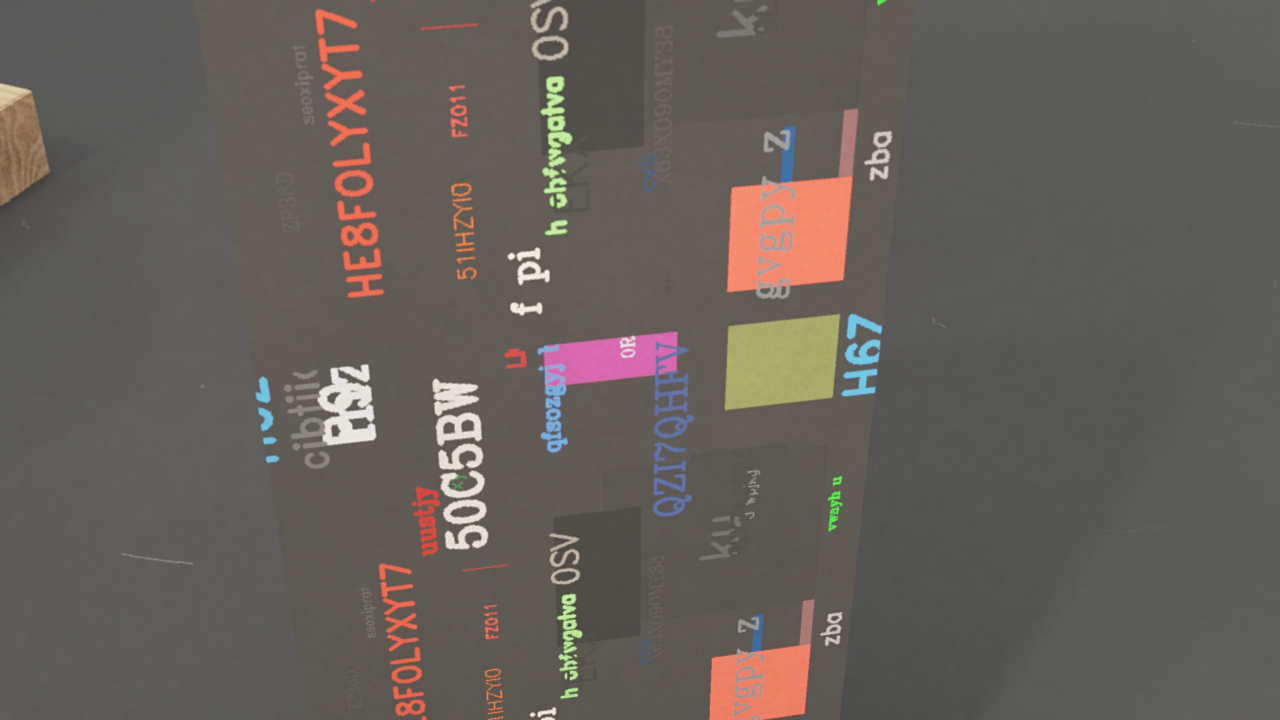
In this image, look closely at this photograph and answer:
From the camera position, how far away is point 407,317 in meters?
0.176

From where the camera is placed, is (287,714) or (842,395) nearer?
(842,395)

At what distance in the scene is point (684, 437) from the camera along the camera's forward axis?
19.3 cm

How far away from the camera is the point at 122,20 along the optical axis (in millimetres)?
552

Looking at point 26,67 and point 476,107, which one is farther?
point 26,67

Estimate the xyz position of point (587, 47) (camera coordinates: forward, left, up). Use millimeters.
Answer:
(163, 5, 30)

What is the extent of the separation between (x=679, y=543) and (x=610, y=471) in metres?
0.015

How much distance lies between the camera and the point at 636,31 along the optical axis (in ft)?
0.534

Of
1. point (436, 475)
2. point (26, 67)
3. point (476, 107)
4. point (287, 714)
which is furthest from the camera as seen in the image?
point (26, 67)

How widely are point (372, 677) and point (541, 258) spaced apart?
0.204ft

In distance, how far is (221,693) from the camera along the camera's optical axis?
0.308 meters

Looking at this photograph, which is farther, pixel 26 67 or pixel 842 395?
pixel 26 67

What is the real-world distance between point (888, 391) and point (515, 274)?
0.729ft

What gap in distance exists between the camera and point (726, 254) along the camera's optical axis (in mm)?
180

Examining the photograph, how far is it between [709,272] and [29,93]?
0.328 meters

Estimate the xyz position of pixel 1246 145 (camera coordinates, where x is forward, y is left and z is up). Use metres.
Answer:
(0.485, -0.176, 0.062)

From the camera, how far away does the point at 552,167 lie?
169mm

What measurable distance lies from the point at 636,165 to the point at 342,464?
4.8 centimetres

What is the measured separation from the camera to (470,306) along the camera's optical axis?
177 millimetres

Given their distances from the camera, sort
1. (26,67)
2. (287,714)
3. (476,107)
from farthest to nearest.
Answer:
(26,67) > (287,714) > (476,107)

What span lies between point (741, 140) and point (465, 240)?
0.030 m

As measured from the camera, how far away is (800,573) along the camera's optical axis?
209 millimetres

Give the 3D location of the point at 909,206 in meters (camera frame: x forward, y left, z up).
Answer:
(0.455, -0.073, 0.042)
